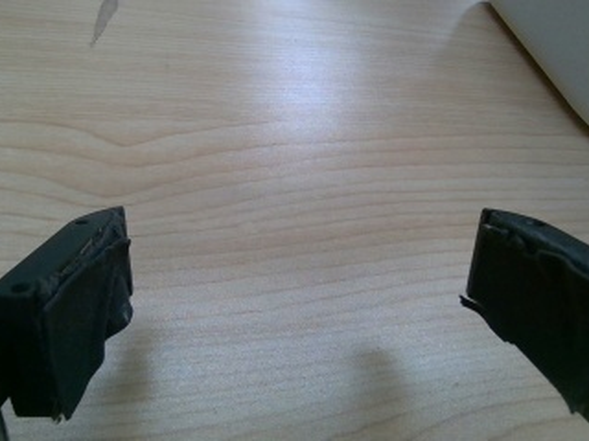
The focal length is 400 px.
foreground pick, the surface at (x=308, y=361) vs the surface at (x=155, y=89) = The surface at (x=308, y=361)
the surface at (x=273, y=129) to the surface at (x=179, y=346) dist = 95 mm
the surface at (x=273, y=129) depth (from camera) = 165 mm
